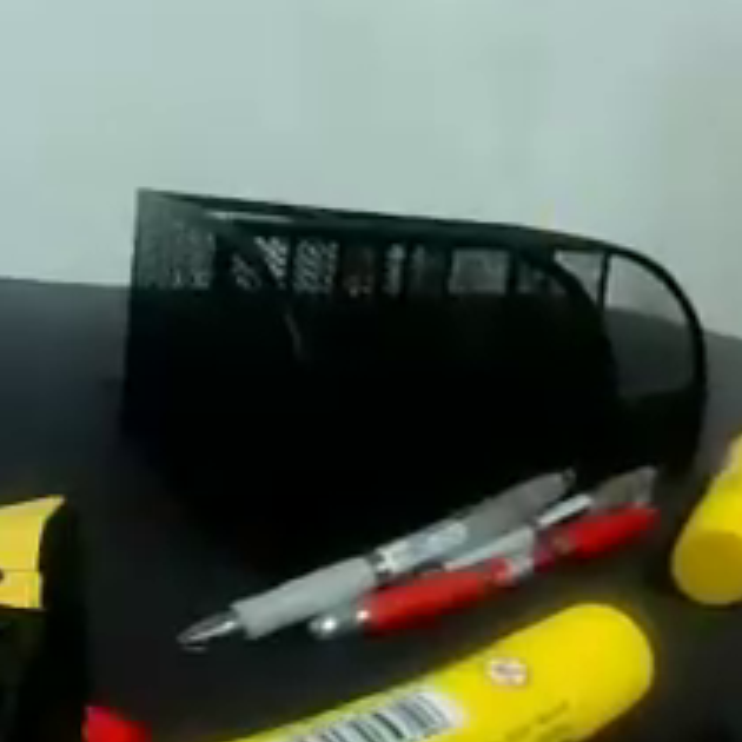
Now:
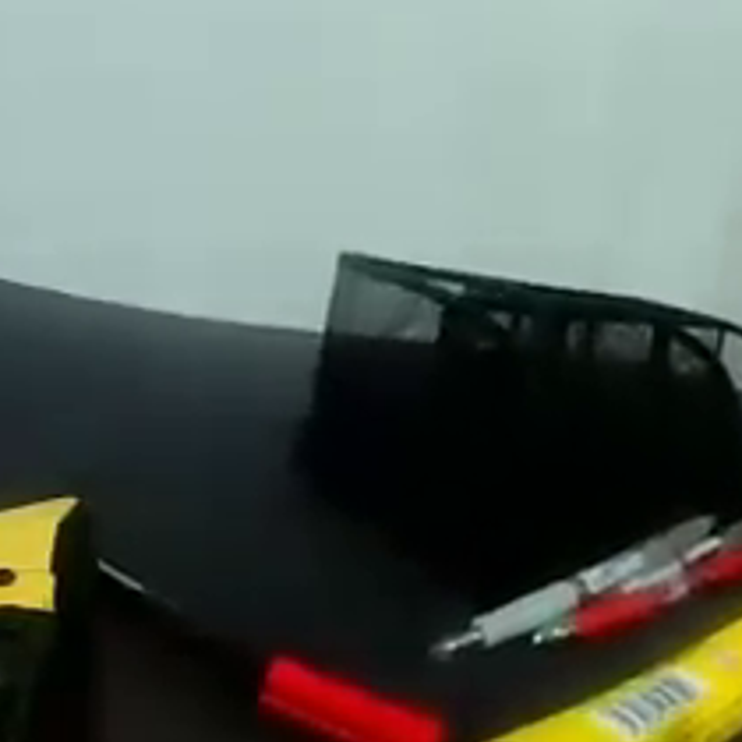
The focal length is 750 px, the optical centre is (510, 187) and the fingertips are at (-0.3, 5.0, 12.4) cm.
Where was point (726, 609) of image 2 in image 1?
[568, 592]
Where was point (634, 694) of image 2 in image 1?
[345, 721]
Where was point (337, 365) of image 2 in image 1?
[145, 320]
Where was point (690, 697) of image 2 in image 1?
[432, 729]
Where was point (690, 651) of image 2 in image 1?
[464, 660]
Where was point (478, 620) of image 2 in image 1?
[238, 605]
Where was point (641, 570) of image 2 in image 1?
[467, 542]
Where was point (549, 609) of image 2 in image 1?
[334, 592]
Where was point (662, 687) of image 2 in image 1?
[387, 713]
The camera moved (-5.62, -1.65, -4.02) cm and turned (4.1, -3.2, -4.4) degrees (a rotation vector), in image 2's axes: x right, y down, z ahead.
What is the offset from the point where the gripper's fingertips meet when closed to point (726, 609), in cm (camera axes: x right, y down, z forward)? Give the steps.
In image 1: (568, 592)
Lens distortion: too large to triangulate
Depth ~ 23.5 cm
Right of the camera ~ 7.9 cm
Down from the camera ~ 15.5 cm
From the fingertips = (right, down, depth) - fingertips = (7.9, 15.5, 23.5) - (-0.3, 5.0, 12.4) = (8.2, 10.5, 11.1) cm
Is that point where the fingertips would close? no
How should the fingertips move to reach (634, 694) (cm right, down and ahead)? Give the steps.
In image 1: (345, 721)
Lens distortion: too large to triangulate
Depth ~ 13.6 cm
Right of the camera ~ 2.7 cm
Down from the camera ~ 11.2 cm
From the fingertips = (right, down, depth) - fingertips = (2.7, 11.2, 13.6) - (-0.3, 5.0, 12.4) = (3.0, 6.2, 1.2) cm
Is that point where the fingertips would close? no
